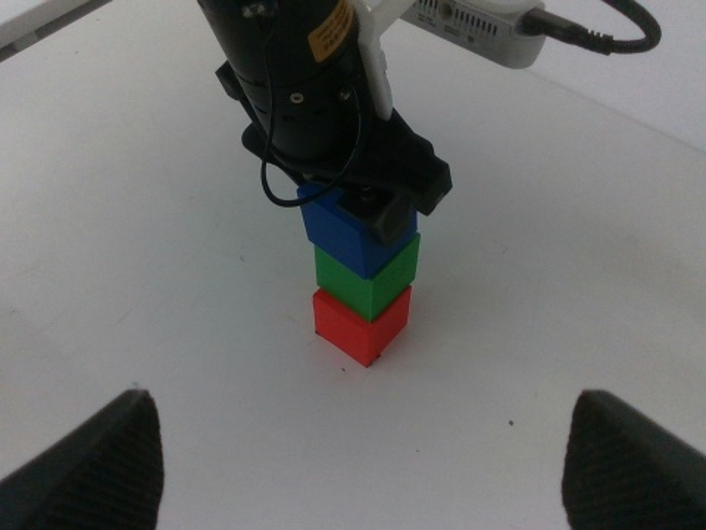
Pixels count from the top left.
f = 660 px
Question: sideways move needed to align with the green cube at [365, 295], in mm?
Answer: 17 to the right

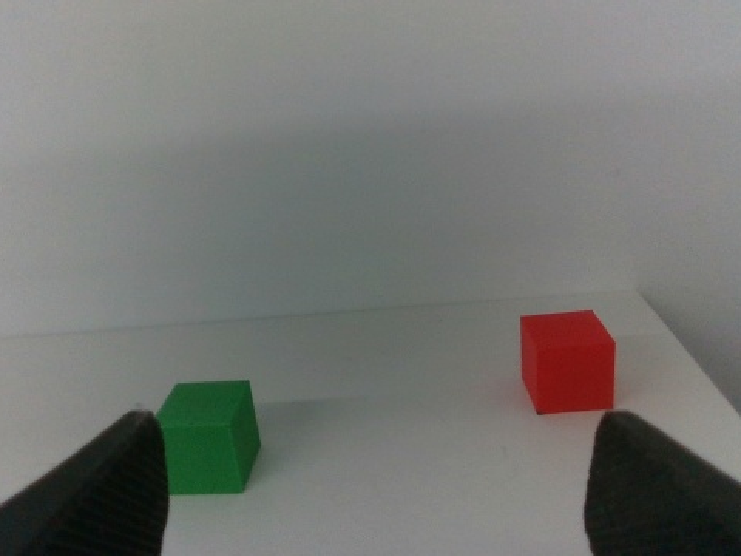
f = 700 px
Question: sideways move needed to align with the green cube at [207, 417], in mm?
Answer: 84 to the left

